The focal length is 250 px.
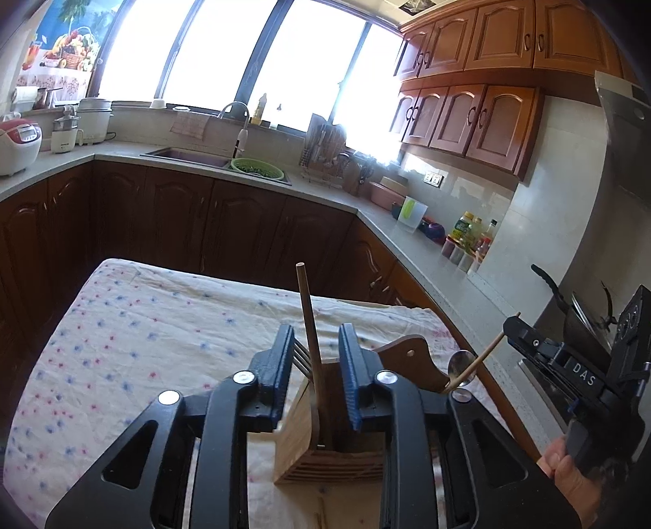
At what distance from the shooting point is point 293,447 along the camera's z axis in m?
0.161

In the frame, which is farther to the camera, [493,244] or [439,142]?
[439,142]

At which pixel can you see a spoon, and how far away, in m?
[462, 366], 0.194 m

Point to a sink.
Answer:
[187,157]

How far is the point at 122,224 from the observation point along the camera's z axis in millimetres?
1010

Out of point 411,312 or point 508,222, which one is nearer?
point 411,312

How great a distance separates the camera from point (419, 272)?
731 mm

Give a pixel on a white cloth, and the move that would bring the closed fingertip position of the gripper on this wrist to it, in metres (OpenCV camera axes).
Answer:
(143, 334), offset (-0.237, 0.059, 0.153)

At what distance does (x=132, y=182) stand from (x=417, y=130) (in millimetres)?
1583

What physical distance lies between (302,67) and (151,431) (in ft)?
6.547

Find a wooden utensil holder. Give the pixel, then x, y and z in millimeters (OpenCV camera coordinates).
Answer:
(326, 460), at (9, 138, 141)

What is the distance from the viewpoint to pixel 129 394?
0.203m

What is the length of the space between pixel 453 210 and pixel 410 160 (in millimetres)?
721

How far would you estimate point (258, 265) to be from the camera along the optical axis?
129.0cm

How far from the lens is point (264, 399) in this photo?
0.076 meters

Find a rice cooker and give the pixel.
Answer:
(18, 143)

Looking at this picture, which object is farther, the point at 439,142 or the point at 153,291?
the point at 439,142

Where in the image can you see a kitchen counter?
[407, 244]

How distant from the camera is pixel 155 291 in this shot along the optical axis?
0.362m

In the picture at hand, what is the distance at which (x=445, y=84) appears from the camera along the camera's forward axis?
976mm

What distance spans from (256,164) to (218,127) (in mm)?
429

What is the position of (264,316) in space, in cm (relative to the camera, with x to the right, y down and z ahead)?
(-8.2, 8.2, 41.2)

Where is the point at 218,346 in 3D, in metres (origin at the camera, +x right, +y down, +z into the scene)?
(-0.133, 0.111, 0.324)
